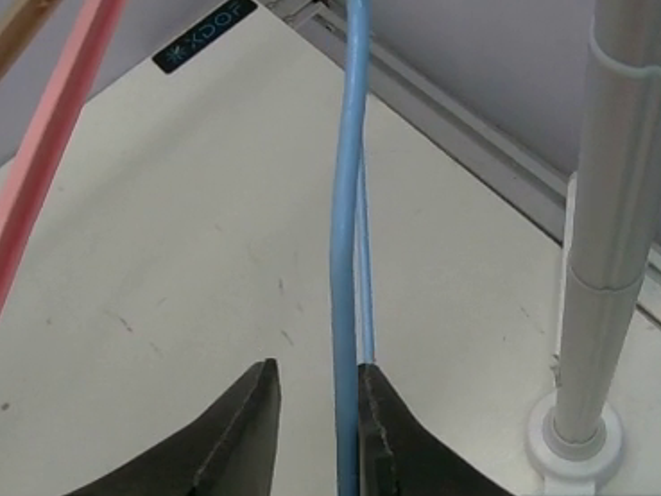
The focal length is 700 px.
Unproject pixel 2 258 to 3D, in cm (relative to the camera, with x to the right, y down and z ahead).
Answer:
(-11.0, 0.4, 23.6)

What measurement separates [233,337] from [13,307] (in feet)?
0.662

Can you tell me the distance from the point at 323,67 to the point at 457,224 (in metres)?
0.204

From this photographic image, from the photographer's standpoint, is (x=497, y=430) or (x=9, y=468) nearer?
(x=497, y=430)

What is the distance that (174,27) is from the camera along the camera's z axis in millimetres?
697

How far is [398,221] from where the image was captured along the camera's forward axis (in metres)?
0.539

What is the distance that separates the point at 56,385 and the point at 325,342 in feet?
0.703

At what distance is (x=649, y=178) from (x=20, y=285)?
54.8 cm

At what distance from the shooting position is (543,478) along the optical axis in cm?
42.5

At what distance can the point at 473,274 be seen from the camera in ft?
1.651

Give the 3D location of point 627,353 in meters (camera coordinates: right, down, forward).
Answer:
(0.195, 0.069, 0.450)

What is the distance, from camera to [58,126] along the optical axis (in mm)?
257

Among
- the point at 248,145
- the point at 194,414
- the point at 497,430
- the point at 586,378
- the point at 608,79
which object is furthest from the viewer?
the point at 248,145

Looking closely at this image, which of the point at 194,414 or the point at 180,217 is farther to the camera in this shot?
the point at 180,217

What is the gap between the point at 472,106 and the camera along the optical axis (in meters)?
0.612

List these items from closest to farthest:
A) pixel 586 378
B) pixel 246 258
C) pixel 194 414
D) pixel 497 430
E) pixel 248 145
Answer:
pixel 586 378
pixel 497 430
pixel 194 414
pixel 246 258
pixel 248 145

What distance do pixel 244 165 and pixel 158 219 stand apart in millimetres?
85

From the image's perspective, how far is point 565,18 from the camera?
1.499 feet

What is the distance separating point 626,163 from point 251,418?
3.97 inches

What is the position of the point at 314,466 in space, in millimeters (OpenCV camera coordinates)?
(-11, 147, 461)

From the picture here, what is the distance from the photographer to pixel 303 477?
460 millimetres

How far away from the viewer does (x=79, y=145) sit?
65.5 centimetres

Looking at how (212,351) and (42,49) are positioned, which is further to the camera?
(42,49)
